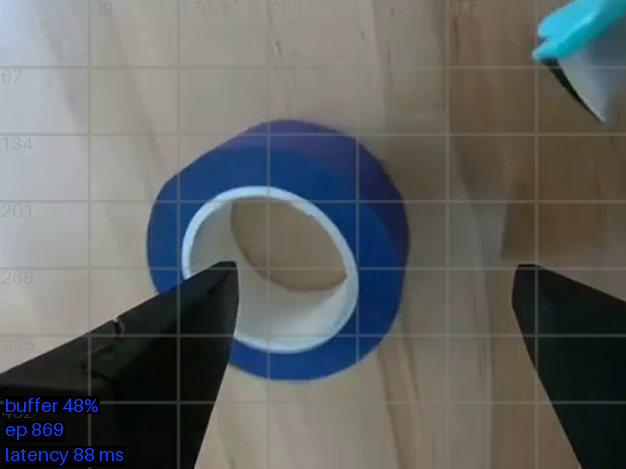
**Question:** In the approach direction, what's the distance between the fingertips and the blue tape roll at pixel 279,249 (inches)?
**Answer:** 1.1 in

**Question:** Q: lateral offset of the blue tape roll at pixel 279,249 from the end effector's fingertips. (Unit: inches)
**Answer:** Left by 1.1 in

